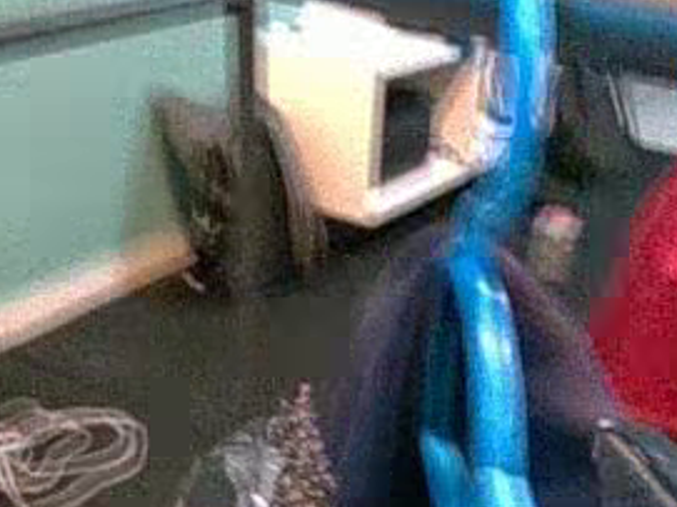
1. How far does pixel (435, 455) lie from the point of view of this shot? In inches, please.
Close to 6.8 in.
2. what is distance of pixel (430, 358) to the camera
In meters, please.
The camera is 0.190 m from pixel (430, 358).
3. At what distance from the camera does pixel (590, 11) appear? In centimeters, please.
Maybe 19.4 cm.
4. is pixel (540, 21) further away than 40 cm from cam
no
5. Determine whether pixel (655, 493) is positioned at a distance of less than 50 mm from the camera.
no
